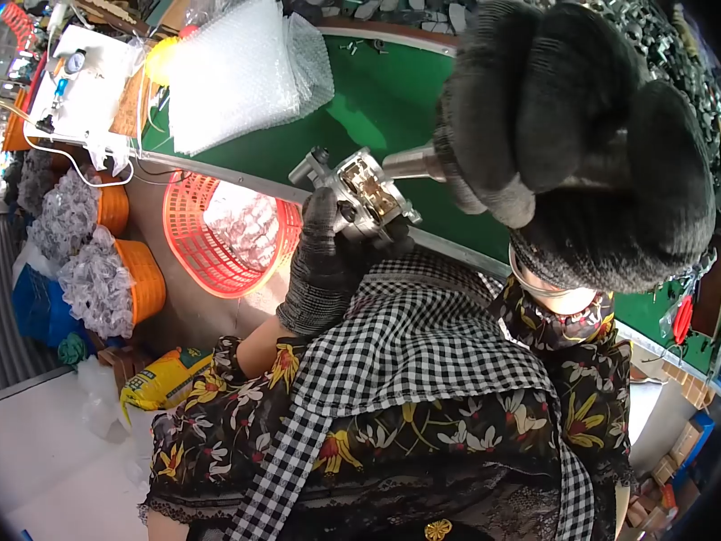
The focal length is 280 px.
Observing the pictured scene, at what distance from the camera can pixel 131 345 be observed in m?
1.231

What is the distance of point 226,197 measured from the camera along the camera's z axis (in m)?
1.142

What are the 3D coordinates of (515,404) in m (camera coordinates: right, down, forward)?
(0.103, 0.088, 0.148)

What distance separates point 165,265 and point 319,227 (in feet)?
5.405

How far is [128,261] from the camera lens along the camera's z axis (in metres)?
1.045

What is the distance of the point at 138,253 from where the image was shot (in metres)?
1.135

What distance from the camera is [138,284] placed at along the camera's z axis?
1052mm

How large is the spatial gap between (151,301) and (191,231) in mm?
530

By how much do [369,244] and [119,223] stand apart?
6.186ft

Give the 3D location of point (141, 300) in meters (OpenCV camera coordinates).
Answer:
(-1.108, 0.161, 1.087)

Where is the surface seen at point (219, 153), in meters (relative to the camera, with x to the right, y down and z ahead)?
(-0.218, -0.182, 0.363)

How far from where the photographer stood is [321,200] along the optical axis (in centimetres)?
21.1

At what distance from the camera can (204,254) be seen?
3.409 feet

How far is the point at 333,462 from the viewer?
136 mm

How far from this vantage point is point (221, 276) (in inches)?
39.56
